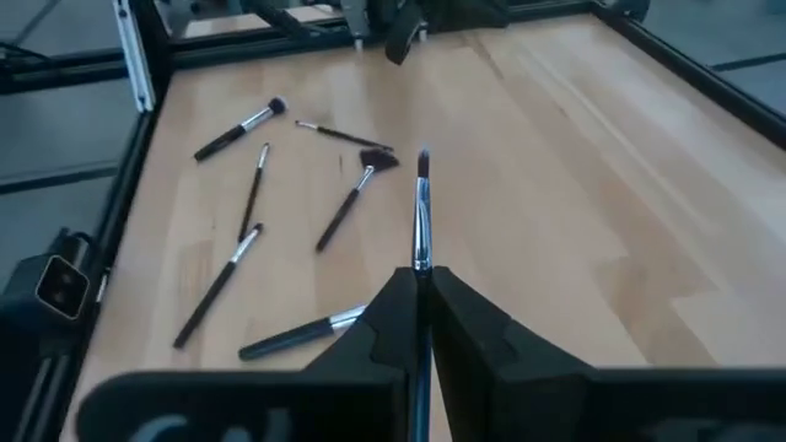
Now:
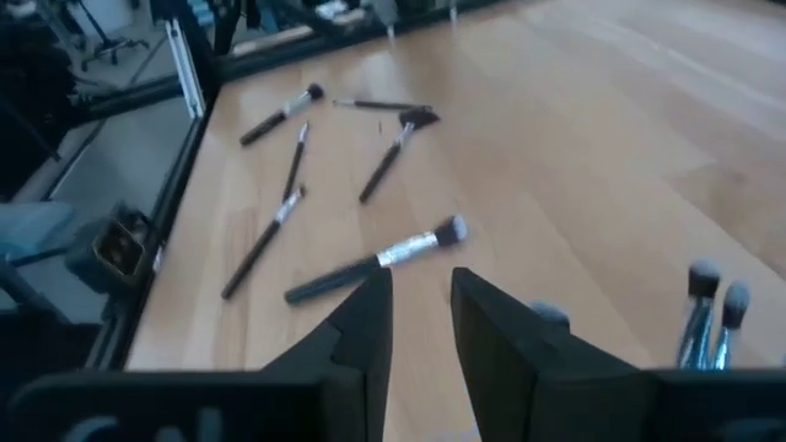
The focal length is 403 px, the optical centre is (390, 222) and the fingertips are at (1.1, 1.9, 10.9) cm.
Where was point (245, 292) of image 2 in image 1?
[197, 342]
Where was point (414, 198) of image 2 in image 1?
[368, 254]
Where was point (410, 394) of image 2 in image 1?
out of view
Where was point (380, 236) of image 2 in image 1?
[333, 295]
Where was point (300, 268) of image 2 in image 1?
[254, 321]
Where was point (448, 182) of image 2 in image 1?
[402, 241]
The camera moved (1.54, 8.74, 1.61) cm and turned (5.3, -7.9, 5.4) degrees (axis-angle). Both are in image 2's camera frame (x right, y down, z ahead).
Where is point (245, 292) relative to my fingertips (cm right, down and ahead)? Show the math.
Same point in image 1: (197, 342)
Lens distortion: small
Corrected for the turn = (197, 342) rotated by (-5.3, 7.9, -5.4) degrees = (270, 391)
Parallax in y = 391 - 292 = 99 px
Pixels from centre = 391 - 222 = 169 px
Depth = (focal length * move down - pixels from centre * move ahead) / parallax = (403 * 8.74 - 169 * 1.61) / 99 = (3522.22 - 272.09) / 99 = 3250.13 / 99 = 32.8 cm
Right of the camera = (x - centre x) * depth / focal length = (245 - 390) * 32.8 / 403 = -11.8 cm
Down from the camera = (y - centre y) * depth / focal length = (292 - 222) * 32.8 / 403 = 5.7 cm
From the fingertips = (right, down, depth) - fingertips = (-11.8, 5.7, 32.8) - (1.1, 1.9, 10.9) = (-12.9, 3.8, 21.9) cm
Between the fingers? no
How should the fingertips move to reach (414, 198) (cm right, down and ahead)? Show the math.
Same point in image 1: (368, 254)
Lens distortion: small
Corrected for the turn = (368, 254) rotated by (-5.3, 7.9, -5.4) degrees = (429, 291)
Parallax in y = 291 - 198 = 93 px
Pixels from centre = 291 - 222 = 69 px
Depth = (focal length * move down - pixels from centre * move ahead) / parallax = (403 * 8.74 - 69 * 1.61) / 93 = (3522.22 - 111.09) / 93 = 3411.13 / 93 = 36.7 cm
Right of the camera = (x - centre x) * depth / focal length = (414 - 390) * 36.7 / 403 = 2.2 cm
Down from the camera = (y - centre y) * depth / focal length = (198 - 222) * 36.7 / 403 = -2.2 cm
From the fingertips = (right, down, depth) - fingertips = (2.2, -2.2, 36.7) - (1.1, 1.9, 10.9) = (1.1, -4.1, 25.8) cm
Between the fingers? no
